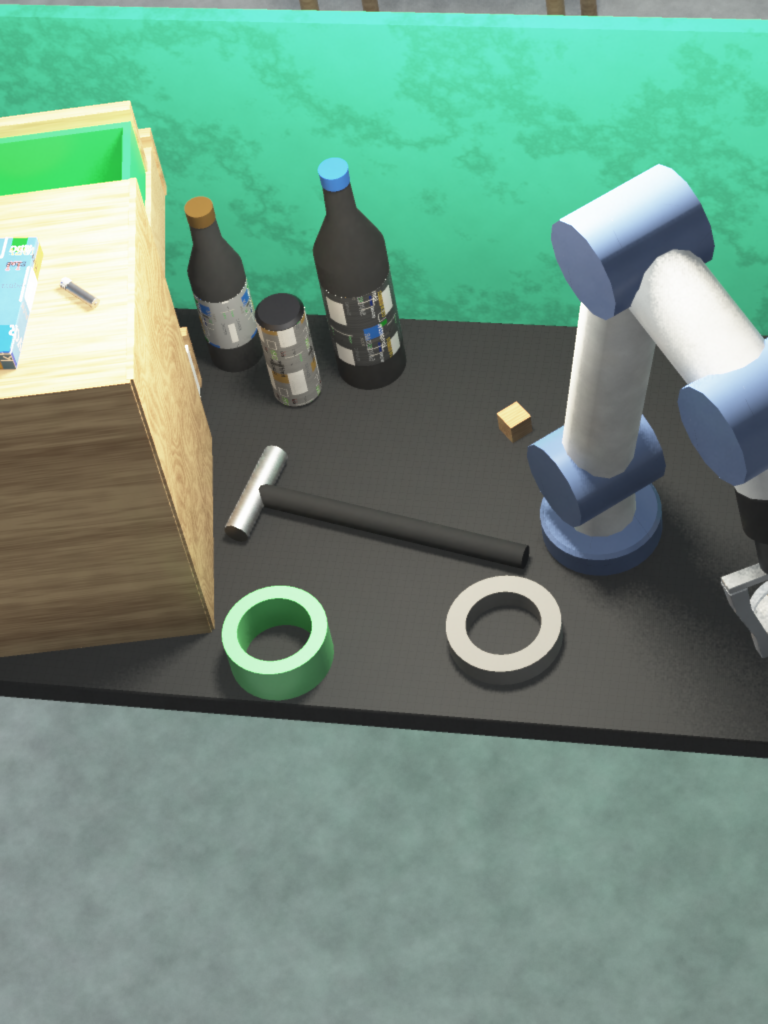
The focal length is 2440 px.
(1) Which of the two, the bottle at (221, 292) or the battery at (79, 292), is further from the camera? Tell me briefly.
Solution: The bottle, by depth.
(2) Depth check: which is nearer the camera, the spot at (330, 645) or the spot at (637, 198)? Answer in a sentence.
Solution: It looks like the spot at (637, 198) is nearer.
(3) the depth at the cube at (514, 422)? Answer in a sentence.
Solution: I'd estimate 2.57 m.
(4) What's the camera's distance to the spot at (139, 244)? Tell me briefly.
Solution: Depth: 2.30 m.
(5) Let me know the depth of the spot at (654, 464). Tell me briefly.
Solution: Approximately 2.39 m.
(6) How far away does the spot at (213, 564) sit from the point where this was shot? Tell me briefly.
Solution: 2.54 m.
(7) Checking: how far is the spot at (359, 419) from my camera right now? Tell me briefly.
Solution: About 2.63 m.
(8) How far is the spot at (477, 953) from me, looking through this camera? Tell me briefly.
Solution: 3.17 m.
